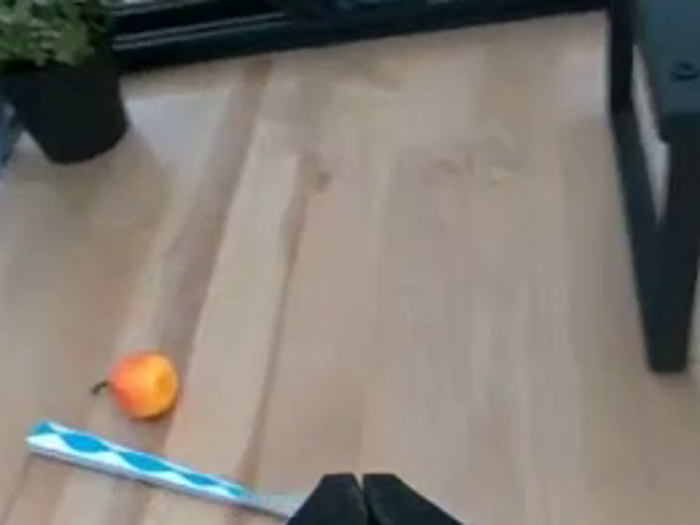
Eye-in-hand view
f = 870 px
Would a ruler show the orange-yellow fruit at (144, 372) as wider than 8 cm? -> No.
